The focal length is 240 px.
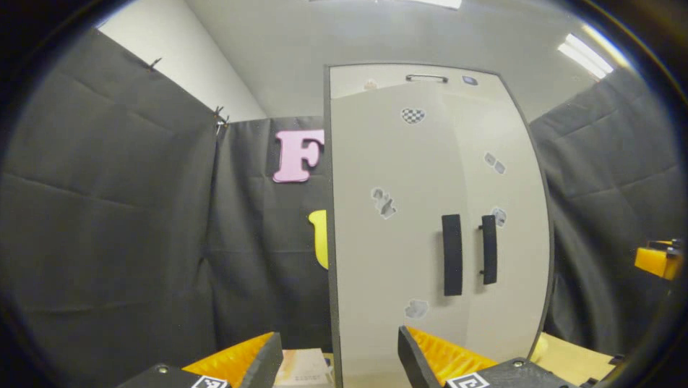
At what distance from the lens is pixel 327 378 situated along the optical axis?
1.621 feet

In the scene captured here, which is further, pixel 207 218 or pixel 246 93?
pixel 246 93

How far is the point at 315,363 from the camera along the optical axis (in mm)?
599

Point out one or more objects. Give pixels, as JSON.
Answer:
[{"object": "pale grey shoe cabinet", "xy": [406, 244]}]

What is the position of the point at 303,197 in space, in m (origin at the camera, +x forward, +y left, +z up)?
(1.114, 0.199, -0.016)

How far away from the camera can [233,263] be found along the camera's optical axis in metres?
0.965

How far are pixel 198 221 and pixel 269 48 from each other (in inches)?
76.09

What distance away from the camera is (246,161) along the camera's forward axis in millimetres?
1135

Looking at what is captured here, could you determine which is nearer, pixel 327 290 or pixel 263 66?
pixel 327 290

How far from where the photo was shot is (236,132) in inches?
46.40

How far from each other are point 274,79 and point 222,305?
2467mm

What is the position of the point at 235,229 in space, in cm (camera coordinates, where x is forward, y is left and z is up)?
(101.6, 52.7, -18.2)

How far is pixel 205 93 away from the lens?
4.859 feet

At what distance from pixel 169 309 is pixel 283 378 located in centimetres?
57.0

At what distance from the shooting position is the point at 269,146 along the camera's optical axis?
118.1 cm

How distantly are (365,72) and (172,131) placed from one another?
0.890m

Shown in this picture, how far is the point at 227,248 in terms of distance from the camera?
980 millimetres

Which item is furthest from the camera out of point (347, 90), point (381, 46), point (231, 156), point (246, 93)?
point (246, 93)
